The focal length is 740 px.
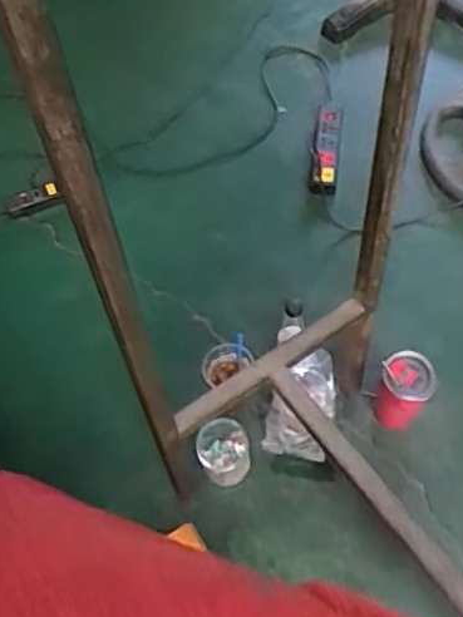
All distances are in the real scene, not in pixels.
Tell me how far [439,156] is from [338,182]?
0.272 metres

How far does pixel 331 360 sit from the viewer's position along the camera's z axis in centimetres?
134.3

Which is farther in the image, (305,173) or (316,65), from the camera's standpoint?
(316,65)

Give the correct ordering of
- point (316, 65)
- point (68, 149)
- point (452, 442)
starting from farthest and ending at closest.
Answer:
1. point (316, 65)
2. point (452, 442)
3. point (68, 149)

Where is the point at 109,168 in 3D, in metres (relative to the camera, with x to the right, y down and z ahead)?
(-0.267, -0.307, 1.612)

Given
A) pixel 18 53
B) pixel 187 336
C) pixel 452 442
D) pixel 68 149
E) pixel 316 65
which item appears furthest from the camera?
pixel 316 65

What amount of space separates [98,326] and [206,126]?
0.556 meters

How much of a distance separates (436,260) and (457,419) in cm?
35.5

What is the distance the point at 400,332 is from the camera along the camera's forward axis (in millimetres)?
1442

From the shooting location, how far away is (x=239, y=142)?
1.710m

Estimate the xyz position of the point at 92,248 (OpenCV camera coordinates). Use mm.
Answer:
(-120, -52, 642)

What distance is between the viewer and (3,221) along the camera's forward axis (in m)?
1.592

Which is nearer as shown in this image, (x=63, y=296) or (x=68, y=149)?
(x=68, y=149)

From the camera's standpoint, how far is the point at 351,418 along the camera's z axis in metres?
1.412

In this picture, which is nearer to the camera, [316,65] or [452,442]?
[452,442]

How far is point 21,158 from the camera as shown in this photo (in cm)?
162.8

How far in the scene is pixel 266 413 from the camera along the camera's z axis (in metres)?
1.392

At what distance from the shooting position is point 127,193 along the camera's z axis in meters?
1.593

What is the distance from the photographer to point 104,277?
26.61 inches

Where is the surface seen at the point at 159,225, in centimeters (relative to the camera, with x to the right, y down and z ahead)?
(-15.4, -18.1, 159.2)

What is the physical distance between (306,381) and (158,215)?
0.519 m

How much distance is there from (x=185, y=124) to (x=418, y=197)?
587 millimetres

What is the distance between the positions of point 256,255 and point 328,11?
32.73 inches
